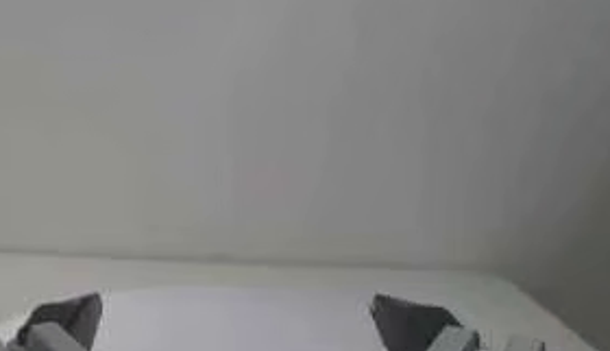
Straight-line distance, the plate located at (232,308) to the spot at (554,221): 14.4 inches.
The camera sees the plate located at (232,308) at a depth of 20.3 inches.
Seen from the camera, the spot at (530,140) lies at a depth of 28.2 inches.
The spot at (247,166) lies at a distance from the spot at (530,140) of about 10.6 inches.
